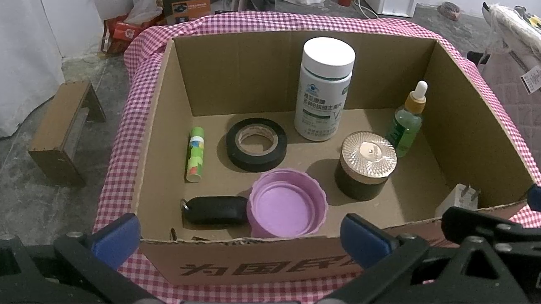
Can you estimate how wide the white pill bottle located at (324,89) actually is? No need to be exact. 2 inches
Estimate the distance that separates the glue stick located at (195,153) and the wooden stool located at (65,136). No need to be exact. 24 inches
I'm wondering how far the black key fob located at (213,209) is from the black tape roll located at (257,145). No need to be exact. 4 inches
